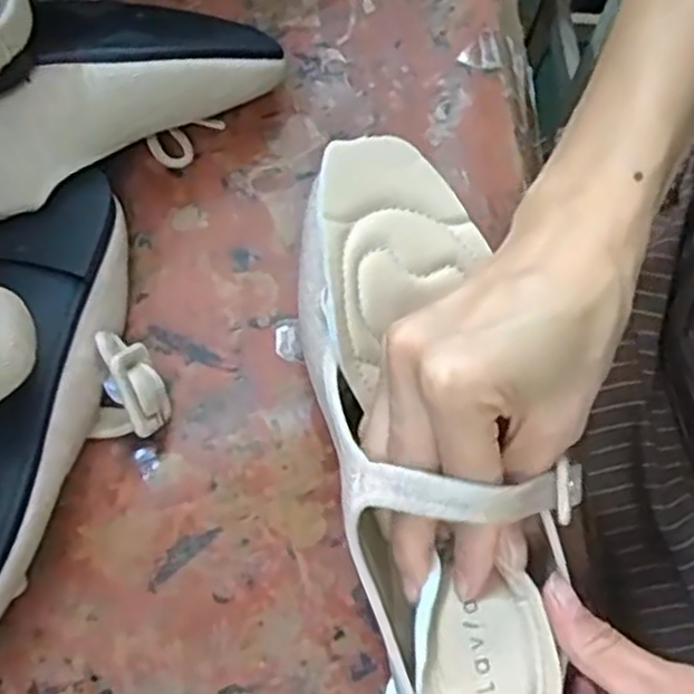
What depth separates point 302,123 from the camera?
1.319 ft

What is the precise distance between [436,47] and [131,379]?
0.238 metres

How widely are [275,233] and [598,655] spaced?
0.225m

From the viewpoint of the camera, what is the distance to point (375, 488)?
0.272m

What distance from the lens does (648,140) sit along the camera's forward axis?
0.283 m

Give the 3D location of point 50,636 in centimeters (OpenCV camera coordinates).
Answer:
(-11.1, 10.9, 30.4)

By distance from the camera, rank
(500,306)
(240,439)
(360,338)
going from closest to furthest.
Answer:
(500,306) → (360,338) → (240,439)

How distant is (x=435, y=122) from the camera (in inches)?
16.00

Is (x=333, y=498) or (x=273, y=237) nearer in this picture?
(x=333, y=498)

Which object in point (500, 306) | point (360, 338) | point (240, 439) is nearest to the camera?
point (500, 306)

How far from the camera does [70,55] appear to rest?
1.081 ft

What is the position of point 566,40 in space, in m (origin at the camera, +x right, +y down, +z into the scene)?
(0.293, -0.409, 1.078)

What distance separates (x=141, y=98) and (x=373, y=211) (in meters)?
0.113

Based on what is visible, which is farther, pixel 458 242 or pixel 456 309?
pixel 458 242

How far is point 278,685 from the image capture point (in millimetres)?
305

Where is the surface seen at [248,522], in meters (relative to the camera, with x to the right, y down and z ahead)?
(-0.040, 0.071, 0.327)

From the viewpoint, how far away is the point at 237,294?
1.200 feet

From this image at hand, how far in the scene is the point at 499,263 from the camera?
0.281 metres

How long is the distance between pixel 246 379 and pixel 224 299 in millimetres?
40

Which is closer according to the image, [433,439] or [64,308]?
[433,439]

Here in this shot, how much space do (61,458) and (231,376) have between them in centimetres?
7.9

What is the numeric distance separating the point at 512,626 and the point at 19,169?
10.18 inches

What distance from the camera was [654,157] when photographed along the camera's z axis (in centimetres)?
28.0
